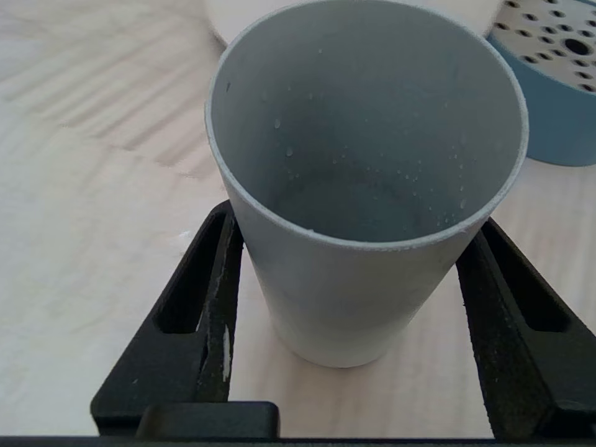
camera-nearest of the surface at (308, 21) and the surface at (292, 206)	the surface at (308, 21)
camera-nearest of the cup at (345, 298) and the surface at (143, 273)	the cup at (345, 298)
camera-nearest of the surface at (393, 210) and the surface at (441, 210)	the surface at (441, 210)
